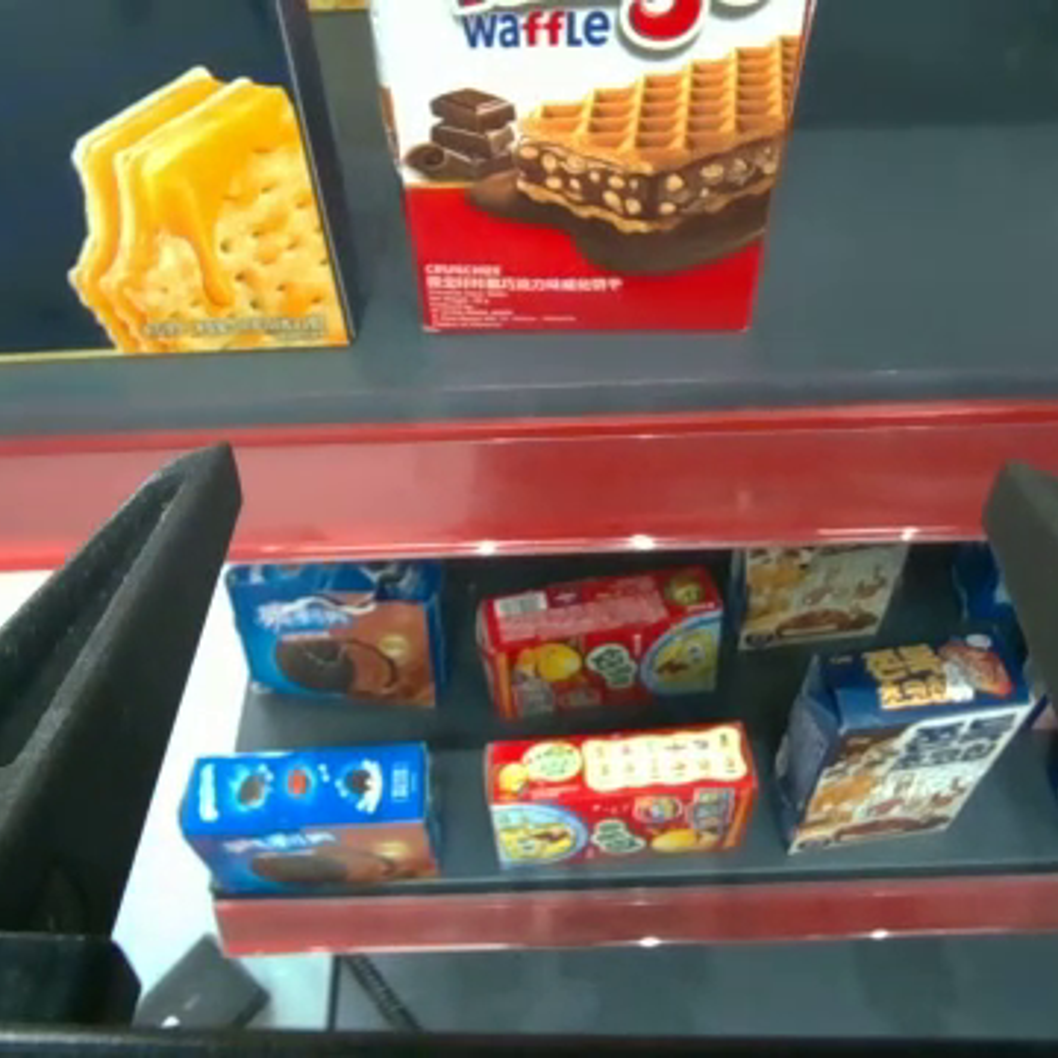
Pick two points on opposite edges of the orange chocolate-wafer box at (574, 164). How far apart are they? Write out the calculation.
True span: about 9.6 cm
Endpoints: (401, 164), (783, 164)
Span in pixels = 783 - 401 = 382 px
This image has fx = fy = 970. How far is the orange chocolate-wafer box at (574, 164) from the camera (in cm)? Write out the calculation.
Distance = focal length * true span / span in pixels = 970 * 9.6 / 382 = 24.4 cm
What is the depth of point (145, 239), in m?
0.253
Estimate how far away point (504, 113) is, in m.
0.231
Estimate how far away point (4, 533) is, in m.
0.276
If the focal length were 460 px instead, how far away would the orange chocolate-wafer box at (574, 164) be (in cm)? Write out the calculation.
Distance = focal length * true span / span in pixels = 460 * 9.6 / 382 = 11.6 cm
